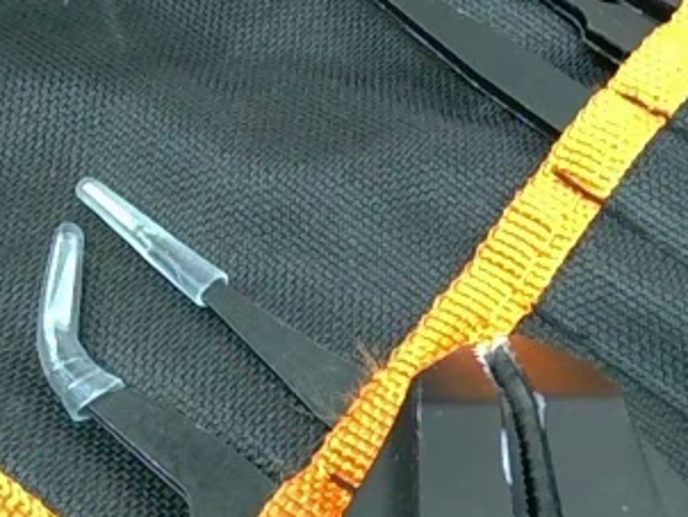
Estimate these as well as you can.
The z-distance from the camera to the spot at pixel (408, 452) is 0.075 m.
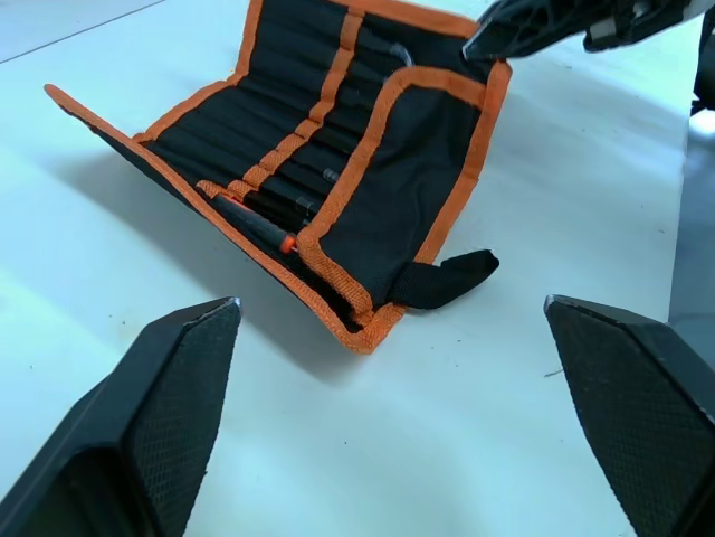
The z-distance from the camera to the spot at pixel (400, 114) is 0.230 m.
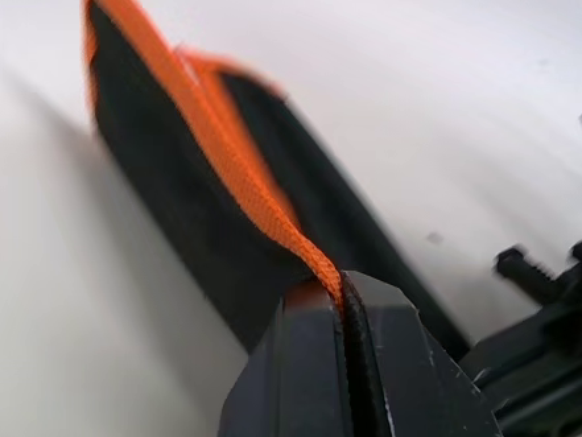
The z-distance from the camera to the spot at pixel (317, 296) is 0.079 m.
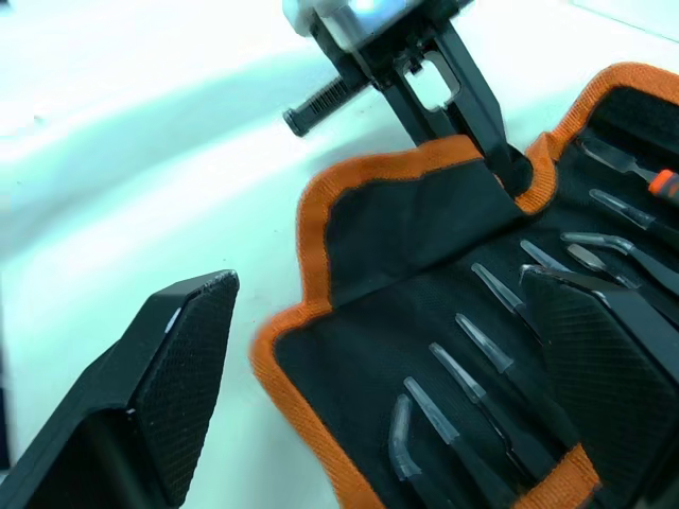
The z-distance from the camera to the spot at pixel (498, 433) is 0.120 m.
